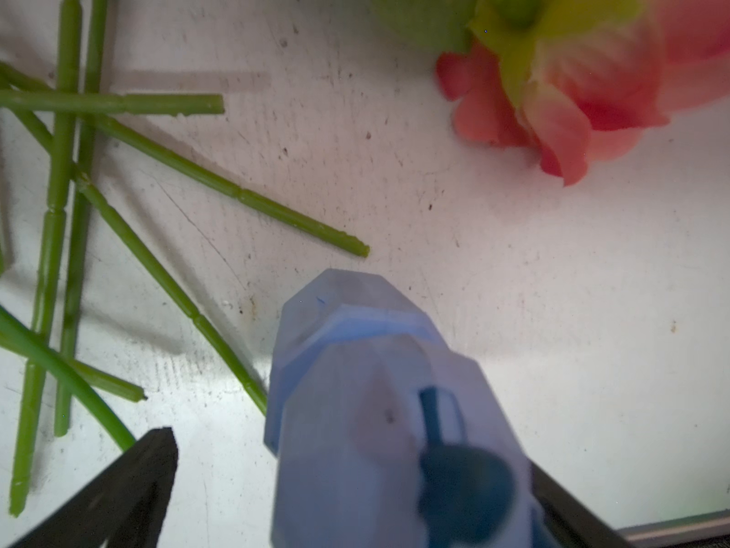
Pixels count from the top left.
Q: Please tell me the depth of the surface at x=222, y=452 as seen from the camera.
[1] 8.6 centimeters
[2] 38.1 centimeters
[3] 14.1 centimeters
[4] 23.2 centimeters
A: 3
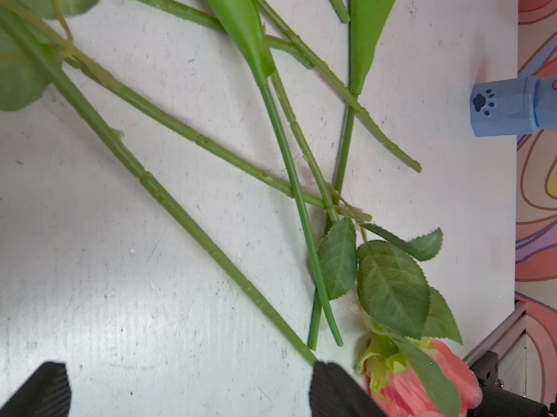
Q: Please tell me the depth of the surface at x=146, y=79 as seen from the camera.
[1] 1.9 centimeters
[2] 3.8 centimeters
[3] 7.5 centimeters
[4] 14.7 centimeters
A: 4
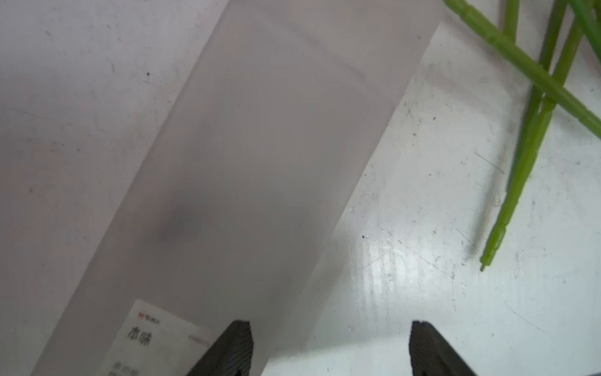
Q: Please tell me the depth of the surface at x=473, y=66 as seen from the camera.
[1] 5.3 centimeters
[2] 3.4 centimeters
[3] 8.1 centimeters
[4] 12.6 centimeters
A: 4
